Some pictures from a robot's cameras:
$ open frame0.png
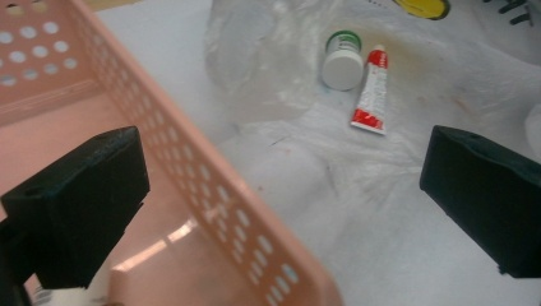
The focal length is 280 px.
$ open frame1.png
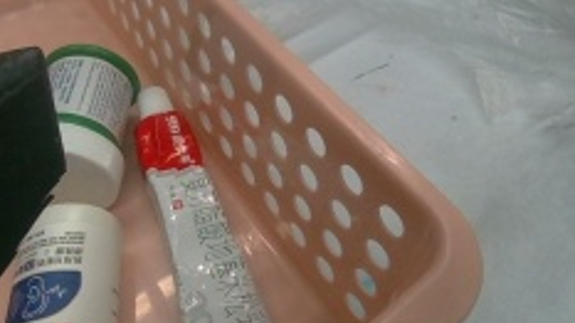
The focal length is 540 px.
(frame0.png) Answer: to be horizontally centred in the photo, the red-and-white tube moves left.
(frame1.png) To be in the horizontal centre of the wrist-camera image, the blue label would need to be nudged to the right.
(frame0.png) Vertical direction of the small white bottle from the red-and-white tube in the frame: up
